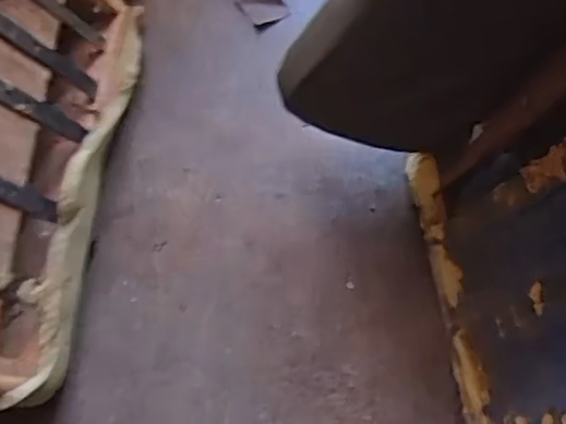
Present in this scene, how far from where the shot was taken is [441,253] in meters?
0.827

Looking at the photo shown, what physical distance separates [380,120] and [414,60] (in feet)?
0.348

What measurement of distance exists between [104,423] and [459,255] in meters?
0.461

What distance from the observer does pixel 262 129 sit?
968mm

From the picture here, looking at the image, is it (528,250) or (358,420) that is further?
(358,420)

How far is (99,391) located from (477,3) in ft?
2.035

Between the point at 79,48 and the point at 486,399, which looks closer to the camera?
the point at 486,399

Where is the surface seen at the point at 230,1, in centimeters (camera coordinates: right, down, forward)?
(-8.0, -32.5, 104.1)

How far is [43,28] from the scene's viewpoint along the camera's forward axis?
902 millimetres

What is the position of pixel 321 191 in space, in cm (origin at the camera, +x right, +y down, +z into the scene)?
(5.2, -2.9, 91.4)

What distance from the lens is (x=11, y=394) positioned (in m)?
0.782

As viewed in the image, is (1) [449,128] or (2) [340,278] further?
(2) [340,278]

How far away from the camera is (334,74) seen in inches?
28.57

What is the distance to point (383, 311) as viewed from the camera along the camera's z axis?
0.856 metres

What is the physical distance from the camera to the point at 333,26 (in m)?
0.687

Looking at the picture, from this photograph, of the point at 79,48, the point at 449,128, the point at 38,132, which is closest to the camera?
the point at 449,128

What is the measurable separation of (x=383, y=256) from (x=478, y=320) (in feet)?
0.536

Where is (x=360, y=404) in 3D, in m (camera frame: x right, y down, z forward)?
(0.093, 0.224, 0.829)

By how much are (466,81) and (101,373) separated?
0.552m

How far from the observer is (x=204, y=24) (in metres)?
1.035

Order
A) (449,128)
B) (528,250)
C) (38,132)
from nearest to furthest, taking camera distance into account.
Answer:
(528,250) → (449,128) → (38,132)

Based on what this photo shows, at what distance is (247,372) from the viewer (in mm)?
847

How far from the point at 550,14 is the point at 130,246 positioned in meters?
0.583
